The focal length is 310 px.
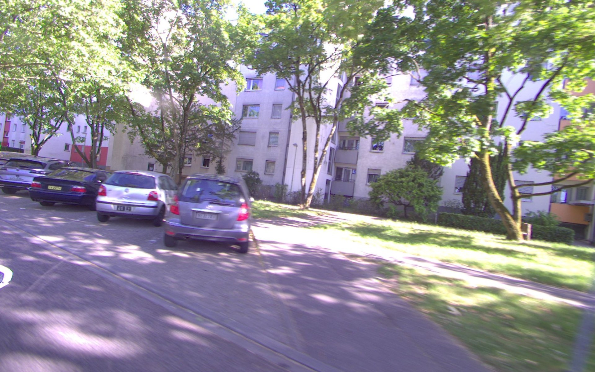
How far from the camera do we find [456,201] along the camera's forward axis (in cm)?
2331

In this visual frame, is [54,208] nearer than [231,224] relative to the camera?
No

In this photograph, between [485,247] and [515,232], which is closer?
[485,247]

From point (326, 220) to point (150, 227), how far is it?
821 centimetres

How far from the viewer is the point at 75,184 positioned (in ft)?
30.5

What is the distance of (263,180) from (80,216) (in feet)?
74.0

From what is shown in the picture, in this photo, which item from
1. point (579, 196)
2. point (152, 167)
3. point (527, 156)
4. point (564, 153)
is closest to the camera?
point (564, 153)

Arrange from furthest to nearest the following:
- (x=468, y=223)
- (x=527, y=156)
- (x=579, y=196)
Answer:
(x=579, y=196) → (x=468, y=223) → (x=527, y=156)

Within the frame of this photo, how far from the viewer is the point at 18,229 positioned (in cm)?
655

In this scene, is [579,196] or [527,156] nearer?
[527,156]

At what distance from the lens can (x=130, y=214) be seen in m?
7.99

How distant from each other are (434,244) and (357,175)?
16.9 metres

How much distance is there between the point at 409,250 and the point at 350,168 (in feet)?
63.9

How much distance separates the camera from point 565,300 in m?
5.45

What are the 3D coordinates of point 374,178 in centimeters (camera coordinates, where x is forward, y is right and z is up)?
(2649, 659, 131)

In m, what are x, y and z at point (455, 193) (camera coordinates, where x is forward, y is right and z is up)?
(23.42, 11.98, 0.03)

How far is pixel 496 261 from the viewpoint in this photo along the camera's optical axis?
28.0 ft

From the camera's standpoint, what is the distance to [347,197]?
2771 cm

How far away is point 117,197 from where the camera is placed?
8.01m

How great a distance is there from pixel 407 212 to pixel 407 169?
3.17m

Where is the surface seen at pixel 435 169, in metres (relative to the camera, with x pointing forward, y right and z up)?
(24.00, 10.70, 1.89)

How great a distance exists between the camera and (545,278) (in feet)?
23.9

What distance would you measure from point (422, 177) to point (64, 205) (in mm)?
19176
